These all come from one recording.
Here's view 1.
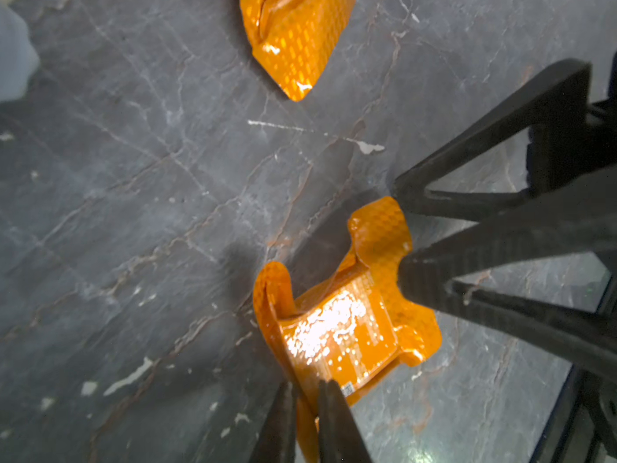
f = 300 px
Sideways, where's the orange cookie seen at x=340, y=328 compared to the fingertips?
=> About 0.012 m to the right.
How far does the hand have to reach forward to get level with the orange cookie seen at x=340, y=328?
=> Estimated 0.013 m.
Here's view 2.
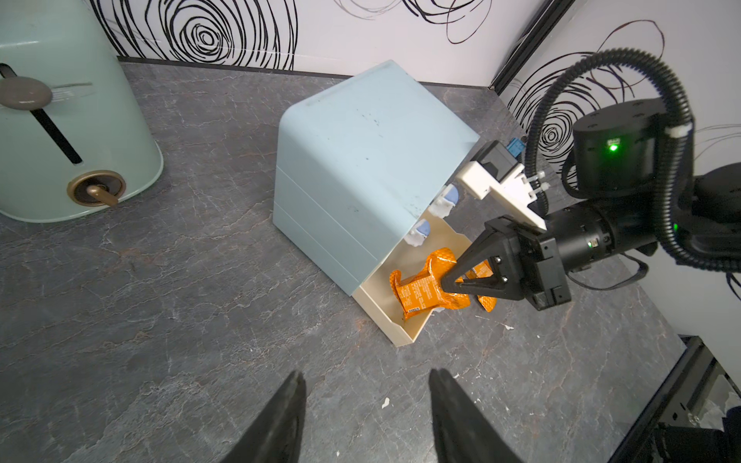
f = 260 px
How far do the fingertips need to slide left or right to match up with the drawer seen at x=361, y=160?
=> Approximately 0.005 m to the left.
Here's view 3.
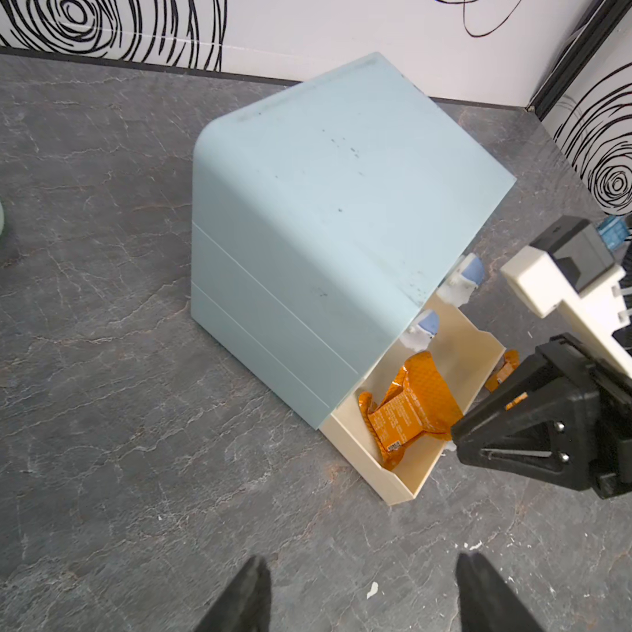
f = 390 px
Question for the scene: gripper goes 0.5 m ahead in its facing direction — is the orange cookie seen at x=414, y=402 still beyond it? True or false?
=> false
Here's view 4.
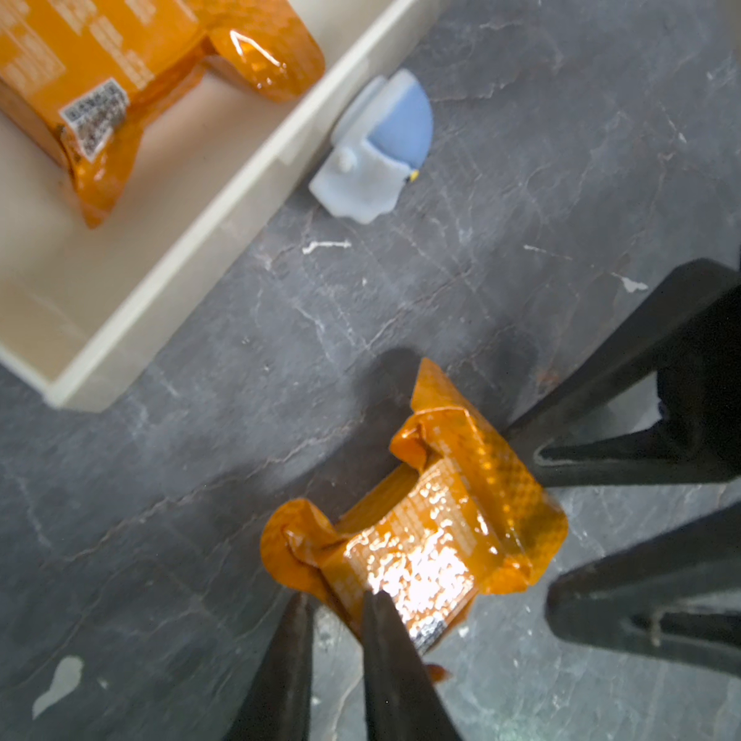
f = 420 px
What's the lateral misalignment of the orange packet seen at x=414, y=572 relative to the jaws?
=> Roughly 0.018 m to the right.
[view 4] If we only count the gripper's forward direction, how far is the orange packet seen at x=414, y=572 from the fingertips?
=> Something like 0.006 m.
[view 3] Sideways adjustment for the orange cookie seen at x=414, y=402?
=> 0.038 m to the right, roughly.
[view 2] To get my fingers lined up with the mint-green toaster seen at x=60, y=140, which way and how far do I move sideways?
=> Approximately 0.233 m to the left.
